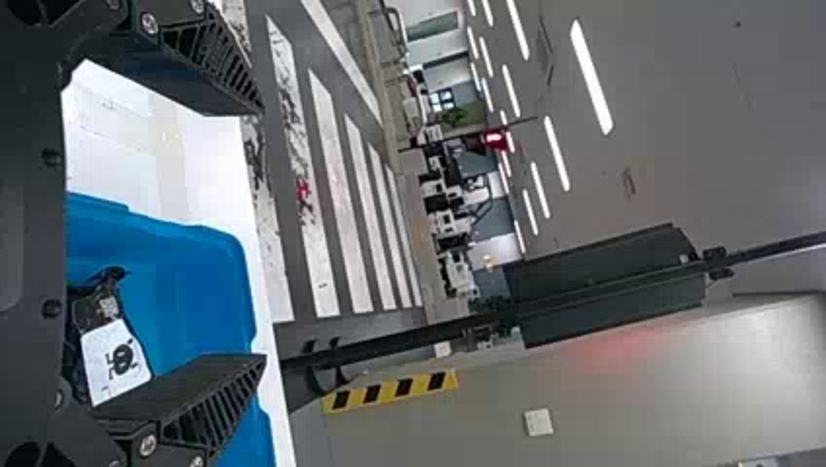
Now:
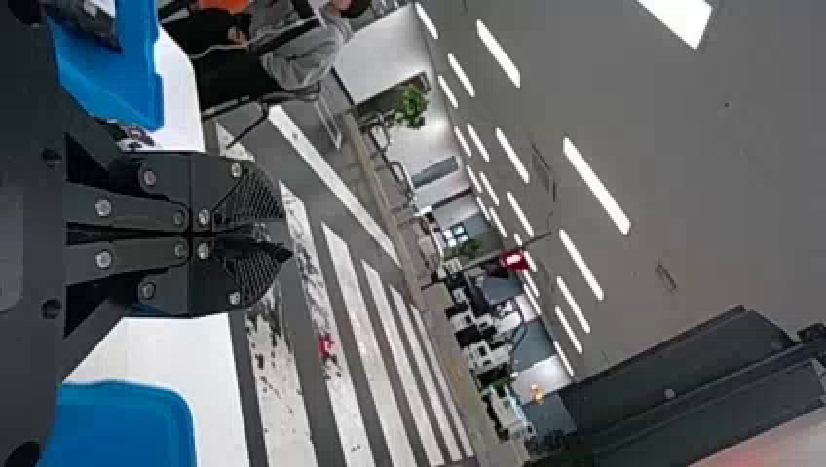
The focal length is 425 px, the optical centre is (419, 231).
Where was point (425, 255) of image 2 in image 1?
[408, 118]
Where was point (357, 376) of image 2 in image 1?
[329, 225]
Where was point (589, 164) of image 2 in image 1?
[591, 54]
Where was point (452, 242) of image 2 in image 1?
[437, 107]
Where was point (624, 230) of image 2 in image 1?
[605, 130]
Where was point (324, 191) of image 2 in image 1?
[312, 32]
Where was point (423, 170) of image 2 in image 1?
[421, 22]
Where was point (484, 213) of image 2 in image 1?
[475, 82]
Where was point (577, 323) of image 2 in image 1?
[539, 208]
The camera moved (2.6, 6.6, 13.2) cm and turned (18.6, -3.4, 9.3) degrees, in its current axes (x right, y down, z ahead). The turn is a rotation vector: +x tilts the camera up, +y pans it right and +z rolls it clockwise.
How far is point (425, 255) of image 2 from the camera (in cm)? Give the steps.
Same point in image 1: (408, 118)
Lens distortion: small
With the camera's turn undone = (408, 118) rotated by (-18.6, 3.4, -9.3) degrees = (427, 259)
Parallax in y = 259 − 255 = 4 px, too small to triangulate
Depth ≈ 770.8 cm
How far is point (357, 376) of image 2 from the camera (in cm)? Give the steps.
Same point in image 1: (329, 225)
Lens distortion: small
With the camera's turn undone = (329, 225) rotated by (-18.6, 3.4, -9.3) degrees = (363, 380)
Parallax in x = 363 − 357 = 6 px, too small to triangulate
Depth ≈ 302.6 cm
